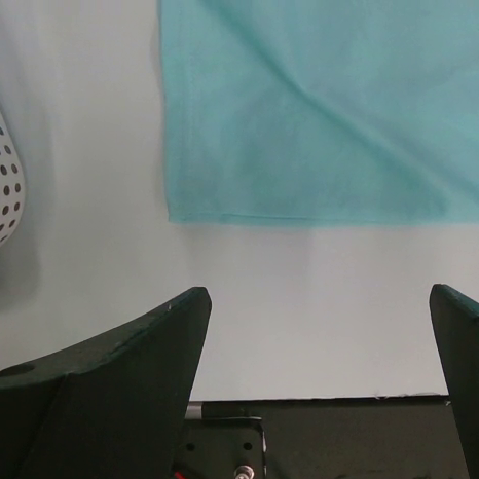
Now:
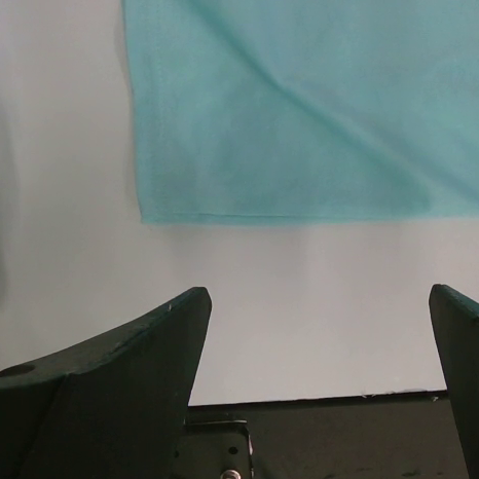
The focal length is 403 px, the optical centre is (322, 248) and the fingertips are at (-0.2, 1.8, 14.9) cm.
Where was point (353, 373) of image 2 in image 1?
[366, 374]
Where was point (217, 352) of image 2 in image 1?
[230, 349]
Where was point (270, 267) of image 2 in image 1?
[288, 268]
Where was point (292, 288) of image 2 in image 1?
[307, 288]
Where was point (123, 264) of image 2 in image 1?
[149, 261]
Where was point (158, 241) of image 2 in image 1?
[183, 239]
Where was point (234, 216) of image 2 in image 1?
[255, 217]
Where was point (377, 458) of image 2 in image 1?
[389, 461]
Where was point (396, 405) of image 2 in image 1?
[408, 408]
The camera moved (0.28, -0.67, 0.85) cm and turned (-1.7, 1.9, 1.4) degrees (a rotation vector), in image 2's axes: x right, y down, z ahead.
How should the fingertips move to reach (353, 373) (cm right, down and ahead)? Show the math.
Match in image 1: (366, 374)
Lens distortion: small
With the camera's turn undone = (366, 374) rotated by (1.7, -1.9, -1.4) degrees = (355, 360)
Parallax in y = 360 - 373 = -13 px
Pixels from centre = 360 - 248 = 112 px
Depth = (focal length · move down - pixels from centre · move ahead) / parallax = (403 · (-0.67) - 112 · 0.85) / (-13) = (-270.01 - 95.2) / (-13) = -365.21 / (-13) = 28.1 cm
Right of the camera = (x - centre x) · depth / focal length = (353 - 322) · 28.1 / 403 = 2.2 cm
Down from the camera = (y - centre y) · depth / focal length = (373 - 248) · 28.1 / 403 = 8.7 cm
From the fingertips = (right, down, depth) - fingertips = (2.2, 8.7, 28.1) - (-0.2, 1.8, 14.9) = (2.4, 6.9, 13.2) cm
Between the fingers? no
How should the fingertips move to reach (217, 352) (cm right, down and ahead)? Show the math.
Match in image 1: (230, 349)
Lens distortion: too large to triangulate
Estimated depth ≈ 27.0 cm
Right of the camera = (x - centre x) · depth / focal length = (217 - 322) · 27.0 / 403 = -7.0 cm
Down from the camera = (y - centre y) · depth / focal length = (352 - 248) · 27.0 / 403 = 7.0 cm
From the fingertips = (right, down, depth) - fingertips = (-7.0, 7.0, 27.0) - (-0.2, 1.8, 14.9) = (-6.8, 5.2, 12.1) cm
Between the fingers? no
